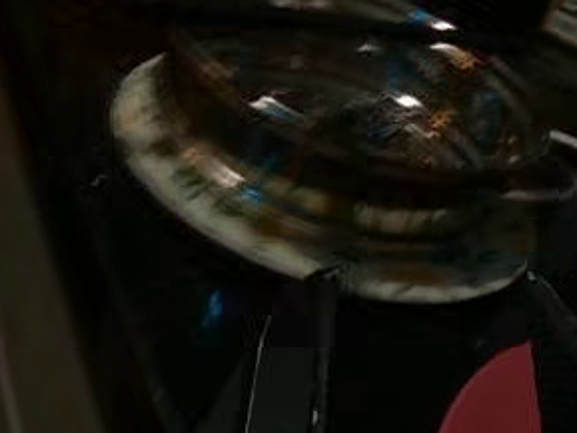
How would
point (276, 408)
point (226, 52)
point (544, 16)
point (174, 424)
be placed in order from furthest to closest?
point (544, 16)
point (226, 52)
point (174, 424)
point (276, 408)

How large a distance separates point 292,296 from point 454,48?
1.013 ft

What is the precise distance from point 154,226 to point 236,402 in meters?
0.223

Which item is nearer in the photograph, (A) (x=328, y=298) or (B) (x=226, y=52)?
(A) (x=328, y=298)

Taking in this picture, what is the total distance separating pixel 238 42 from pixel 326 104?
0.156ft

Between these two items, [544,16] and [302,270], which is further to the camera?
[544,16]

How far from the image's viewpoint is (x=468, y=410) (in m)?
0.217

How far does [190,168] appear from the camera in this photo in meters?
0.314

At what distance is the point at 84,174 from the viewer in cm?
31.2

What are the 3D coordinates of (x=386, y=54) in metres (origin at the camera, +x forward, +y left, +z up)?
(0.372, -0.046, 0.078)

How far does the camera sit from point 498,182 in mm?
298

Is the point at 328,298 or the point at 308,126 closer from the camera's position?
the point at 328,298

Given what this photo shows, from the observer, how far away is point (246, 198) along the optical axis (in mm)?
306

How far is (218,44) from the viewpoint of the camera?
1.068 ft

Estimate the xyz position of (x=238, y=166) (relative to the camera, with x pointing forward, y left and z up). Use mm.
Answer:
(309, 19, 20)

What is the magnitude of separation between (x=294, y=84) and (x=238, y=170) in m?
0.060

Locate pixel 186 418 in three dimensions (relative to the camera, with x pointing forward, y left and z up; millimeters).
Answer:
(233, 28, -56)

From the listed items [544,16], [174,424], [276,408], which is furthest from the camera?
[544,16]

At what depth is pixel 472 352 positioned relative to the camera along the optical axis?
0.291m

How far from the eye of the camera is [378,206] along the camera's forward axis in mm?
301

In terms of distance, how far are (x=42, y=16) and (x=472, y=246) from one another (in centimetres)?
24.1

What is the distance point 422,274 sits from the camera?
30.3 cm

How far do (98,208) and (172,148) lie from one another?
39 mm
